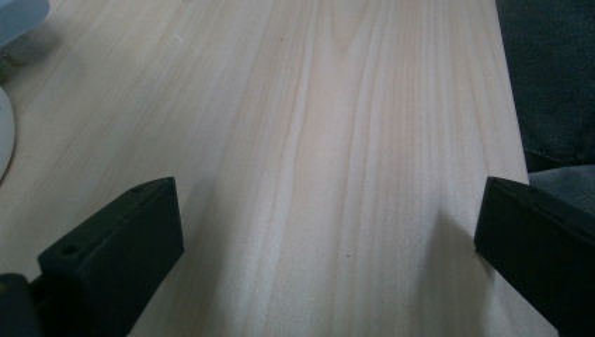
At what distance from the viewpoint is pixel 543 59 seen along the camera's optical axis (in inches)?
9.14

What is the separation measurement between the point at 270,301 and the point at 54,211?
0.260 ft

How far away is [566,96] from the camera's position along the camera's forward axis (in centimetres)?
22.6

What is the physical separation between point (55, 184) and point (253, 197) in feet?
0.231

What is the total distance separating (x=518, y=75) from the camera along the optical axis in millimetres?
235

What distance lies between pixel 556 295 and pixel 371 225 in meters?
0.051

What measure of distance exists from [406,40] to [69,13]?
164 millimetres

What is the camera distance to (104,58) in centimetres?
13.4

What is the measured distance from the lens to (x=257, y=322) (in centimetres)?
8.9

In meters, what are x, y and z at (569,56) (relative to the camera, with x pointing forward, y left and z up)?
(0.228, -0.205, 0.084)

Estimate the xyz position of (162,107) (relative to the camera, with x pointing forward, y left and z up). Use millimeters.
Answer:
(123, 55, 25)

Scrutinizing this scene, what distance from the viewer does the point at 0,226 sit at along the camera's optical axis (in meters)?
0.099

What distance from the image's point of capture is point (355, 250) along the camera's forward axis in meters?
0.099

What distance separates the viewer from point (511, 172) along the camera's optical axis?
11.4cm

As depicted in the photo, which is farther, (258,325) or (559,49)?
(559,49)

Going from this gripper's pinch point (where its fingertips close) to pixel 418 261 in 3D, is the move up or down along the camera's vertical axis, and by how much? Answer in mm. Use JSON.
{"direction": "down", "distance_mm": 23}

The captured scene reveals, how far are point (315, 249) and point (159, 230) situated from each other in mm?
48

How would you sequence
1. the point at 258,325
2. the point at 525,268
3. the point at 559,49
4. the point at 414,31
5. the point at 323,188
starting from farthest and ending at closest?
the point at 559,49 → the point at 414,31 → the point at 323,188 → the point at 258,325 → the point at 525,268

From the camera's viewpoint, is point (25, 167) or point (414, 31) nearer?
point (25, 167)

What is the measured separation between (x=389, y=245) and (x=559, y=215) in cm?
4.8

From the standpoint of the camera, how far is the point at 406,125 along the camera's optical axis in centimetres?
12.2

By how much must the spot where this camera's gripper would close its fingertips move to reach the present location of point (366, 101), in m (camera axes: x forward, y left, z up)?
(0.014, -0.019, 0.035)

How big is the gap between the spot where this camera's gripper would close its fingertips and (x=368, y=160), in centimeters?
2.0

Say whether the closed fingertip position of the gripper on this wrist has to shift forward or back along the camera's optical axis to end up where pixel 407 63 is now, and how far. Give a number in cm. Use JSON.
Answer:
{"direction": "forward", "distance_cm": 2.5}

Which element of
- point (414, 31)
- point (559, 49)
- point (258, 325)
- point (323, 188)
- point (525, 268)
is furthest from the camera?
point (559, 49)

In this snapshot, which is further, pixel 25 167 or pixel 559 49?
pixel 559 49

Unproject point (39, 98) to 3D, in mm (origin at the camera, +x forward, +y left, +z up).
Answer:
(123, 105, 28)
